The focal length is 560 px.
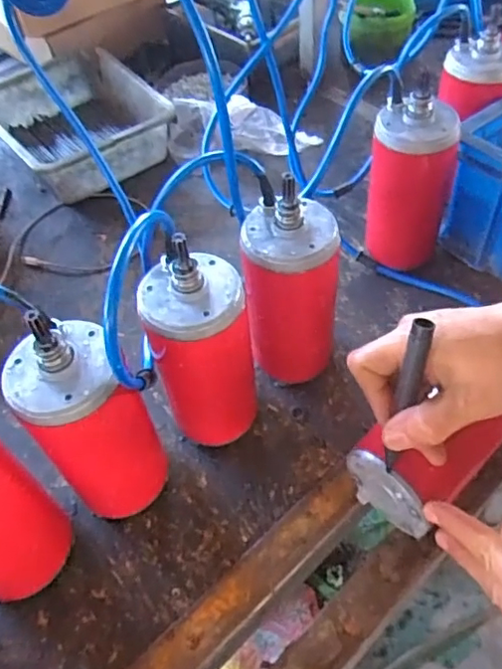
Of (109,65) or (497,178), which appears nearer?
(497,178)

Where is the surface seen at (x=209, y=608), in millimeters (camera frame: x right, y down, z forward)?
(-30, 200, 425)

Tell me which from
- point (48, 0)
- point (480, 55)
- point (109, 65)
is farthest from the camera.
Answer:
point (109, 65)

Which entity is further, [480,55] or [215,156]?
[480,55]

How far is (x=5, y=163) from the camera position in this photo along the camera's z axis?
0.783 m

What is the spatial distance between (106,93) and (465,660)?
3.802 ft

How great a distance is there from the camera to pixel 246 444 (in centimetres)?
50.1

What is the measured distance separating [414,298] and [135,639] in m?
0.398

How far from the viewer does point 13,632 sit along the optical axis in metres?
0.429

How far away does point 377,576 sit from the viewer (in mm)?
426

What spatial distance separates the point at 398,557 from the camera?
429 millimetres

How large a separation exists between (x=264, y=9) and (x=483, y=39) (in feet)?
1.646

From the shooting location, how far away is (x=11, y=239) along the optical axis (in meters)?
0.684

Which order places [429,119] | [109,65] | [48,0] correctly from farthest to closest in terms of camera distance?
1. [109,65]
2. [429,119]
3. [48,0]

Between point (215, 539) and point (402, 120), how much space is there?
0.393 metres

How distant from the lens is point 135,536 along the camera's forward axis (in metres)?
0.464

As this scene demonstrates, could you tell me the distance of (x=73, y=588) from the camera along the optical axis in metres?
0.443

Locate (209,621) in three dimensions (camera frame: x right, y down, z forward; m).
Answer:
(-0.030, 0.206, 0.419)

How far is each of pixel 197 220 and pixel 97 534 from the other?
37.6cm

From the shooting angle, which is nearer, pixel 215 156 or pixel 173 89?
pixel 215 156

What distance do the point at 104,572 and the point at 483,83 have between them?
563mm

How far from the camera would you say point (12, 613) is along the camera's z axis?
1.426ft

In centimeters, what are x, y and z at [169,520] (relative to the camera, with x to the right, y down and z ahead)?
(-6.6, 15.0, 46.7)
